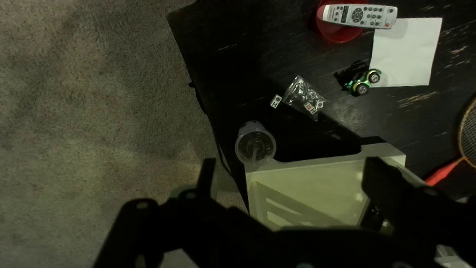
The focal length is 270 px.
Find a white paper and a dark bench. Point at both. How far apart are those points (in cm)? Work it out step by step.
White paper: pixel (407, 51), depth ≈ 69.9 cm
Dark bench: pixel (238, 56), depth ≈ 68.5 cm
Gap in the image plane ≈ 43.1 cm
Depth gap = 69.9 − 68.5 = 1.4 cm
Distance = √(gap in the image plane² + depth gap²) = √(43.1² + 1.4²) = 43.1 cm
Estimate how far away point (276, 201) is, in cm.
74.2
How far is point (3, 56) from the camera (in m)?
1.054
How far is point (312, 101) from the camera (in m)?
0.724
